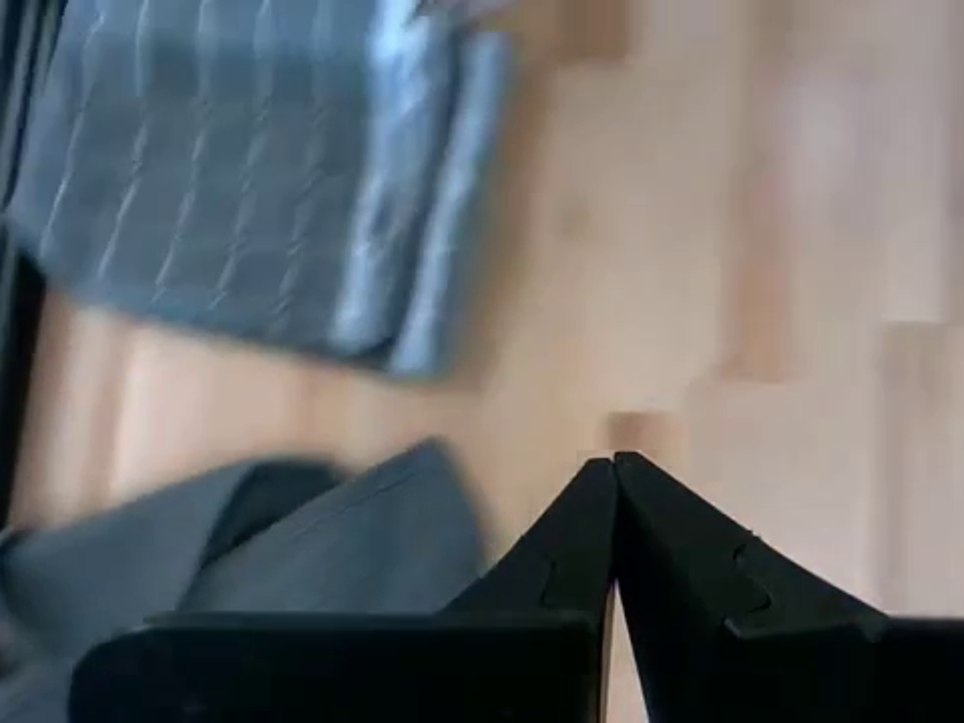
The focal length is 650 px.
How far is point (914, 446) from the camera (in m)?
0.31
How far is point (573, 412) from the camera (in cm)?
32.7
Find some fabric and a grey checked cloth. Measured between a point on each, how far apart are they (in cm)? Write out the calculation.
Fabric: at (264, 539), depth ≈ 31.9 cm
Grey checked cloth: at (250, 193), depth ≈ 34.0 cm
Gap in the image plane ≈ 17.7 cm
Depth gap = 34.0 − 31.9 = 2.1 cm
Straight-line distance = √(gap in the image plane² + depth gap²) = √(17.7² + 2.1²) = 17.8 cm
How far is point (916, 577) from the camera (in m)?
0.30
